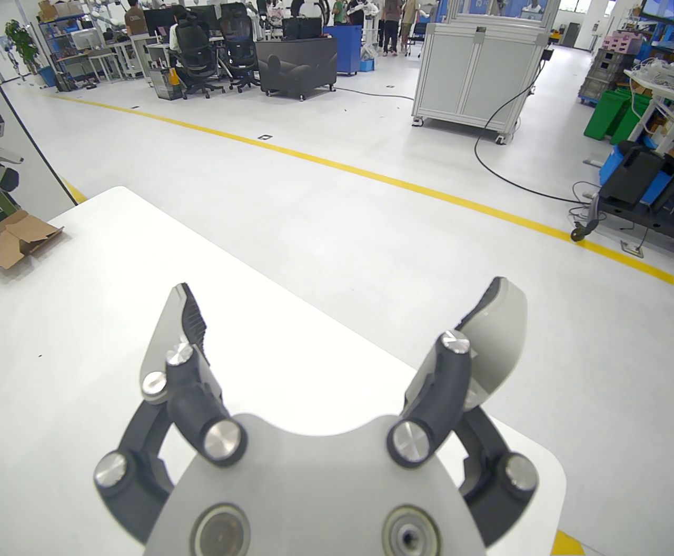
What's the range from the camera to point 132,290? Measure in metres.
0.409 metres
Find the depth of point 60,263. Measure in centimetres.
45.1 centimetres
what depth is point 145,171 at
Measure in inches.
70.1 inches
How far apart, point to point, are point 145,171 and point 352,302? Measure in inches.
70.9 inches
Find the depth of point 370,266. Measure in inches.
48.9 inches
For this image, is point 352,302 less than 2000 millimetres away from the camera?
Yes
